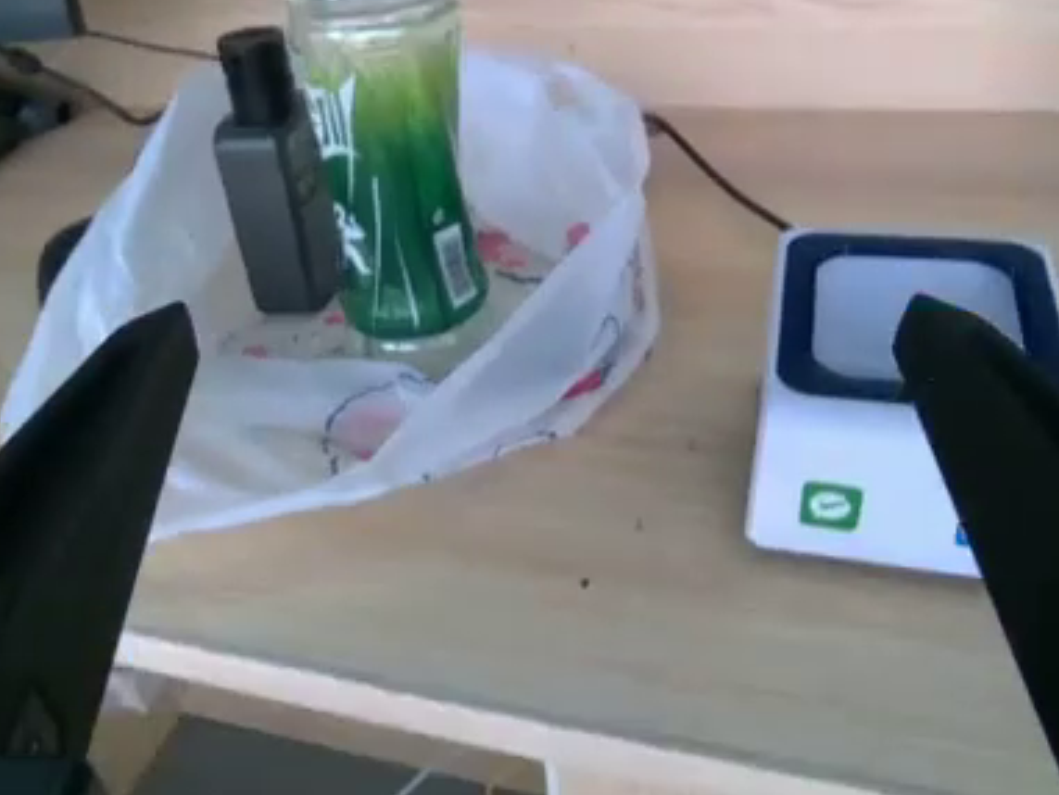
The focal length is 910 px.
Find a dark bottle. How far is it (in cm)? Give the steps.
Location: (262, 143)
Edge pixels: (235, 31), (308, 311)
Apparent size = √((308 - 235)² + (311 - 31)²) = 289 px
True size ≈ 12.7 cm
Distance = focal length · true size / apparent size = 910 · 12.7 / 289 = 40.0 cm
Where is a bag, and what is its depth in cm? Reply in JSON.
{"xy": [318, 426], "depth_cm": 36.5}
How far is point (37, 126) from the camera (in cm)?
69.7
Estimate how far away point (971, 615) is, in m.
0.275
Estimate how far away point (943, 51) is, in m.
0.569
